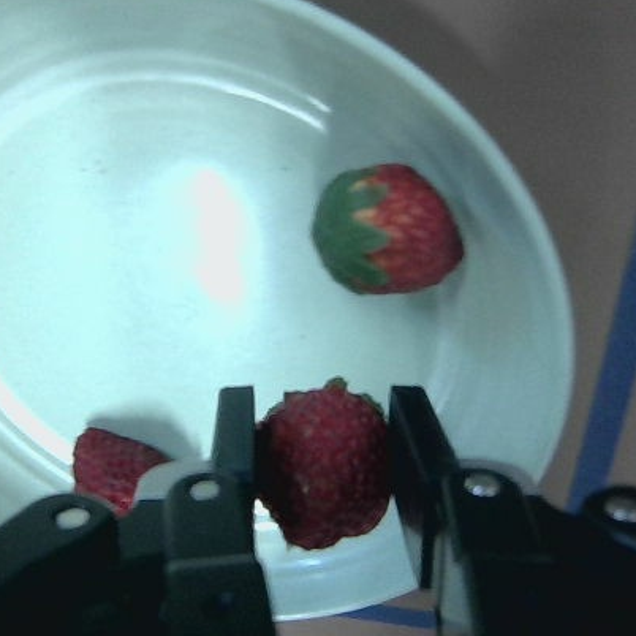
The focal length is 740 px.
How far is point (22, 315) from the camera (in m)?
0.214
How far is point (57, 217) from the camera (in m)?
0.197
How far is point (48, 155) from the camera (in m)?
0.188
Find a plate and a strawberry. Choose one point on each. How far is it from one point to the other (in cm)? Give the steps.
Plate: pixel (67, 173), depth ≈ 19.0 cm
Strawberry: pixel (383, 228), depth ≈ 16.2 cm
Offset across the image ≈ 7.8 cm
Depth offset = 19.0 − 16.2 = 2.8 cm
Distance = √(offset across the image² + depth offset²) = √(7.8² + 2.8²) = 8.3 cm
